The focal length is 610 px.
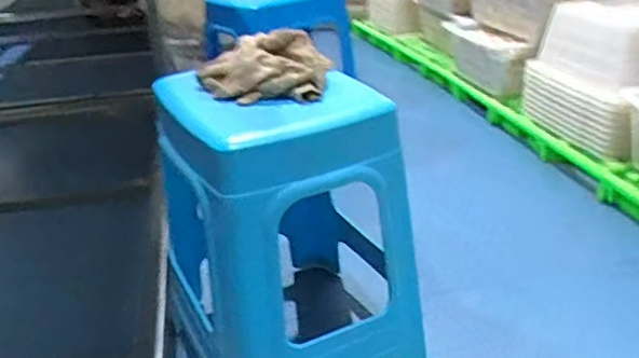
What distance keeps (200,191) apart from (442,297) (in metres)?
0.61

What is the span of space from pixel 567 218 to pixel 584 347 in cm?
43.3

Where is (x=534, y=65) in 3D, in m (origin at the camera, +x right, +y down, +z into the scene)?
(0.590, -0.312, 1.685)

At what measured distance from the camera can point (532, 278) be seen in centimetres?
127.4

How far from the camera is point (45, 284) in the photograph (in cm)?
144.5

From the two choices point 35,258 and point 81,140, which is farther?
point 81,140

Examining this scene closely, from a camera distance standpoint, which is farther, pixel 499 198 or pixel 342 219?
pixel 499 198

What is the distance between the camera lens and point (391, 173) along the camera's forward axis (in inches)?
32.34

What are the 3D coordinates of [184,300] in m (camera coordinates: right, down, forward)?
(-0.213, 0.191, 0.967)

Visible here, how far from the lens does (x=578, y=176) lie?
1.60 metres

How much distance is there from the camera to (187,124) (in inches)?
31.72

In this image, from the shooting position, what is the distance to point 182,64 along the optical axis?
197.2 cm

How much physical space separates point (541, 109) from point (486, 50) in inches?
12.29

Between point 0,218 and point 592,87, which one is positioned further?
point 592,87

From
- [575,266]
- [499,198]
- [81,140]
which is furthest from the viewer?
[81,140]

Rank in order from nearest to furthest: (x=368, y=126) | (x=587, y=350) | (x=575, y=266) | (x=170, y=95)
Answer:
(x=368, y=126) → (x=170, y=95) → (x=587, y=350) → (x=575, y=266)

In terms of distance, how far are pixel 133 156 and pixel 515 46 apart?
3.925 ft

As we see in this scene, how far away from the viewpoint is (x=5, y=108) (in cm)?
190.0

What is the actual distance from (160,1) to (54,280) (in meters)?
0.95

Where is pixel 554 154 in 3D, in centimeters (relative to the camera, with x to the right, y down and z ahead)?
(63.8, -6.6, 167.0)

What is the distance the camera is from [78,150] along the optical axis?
1973 millimetres

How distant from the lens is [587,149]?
5.352 ft

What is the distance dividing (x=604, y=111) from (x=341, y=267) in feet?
2.71
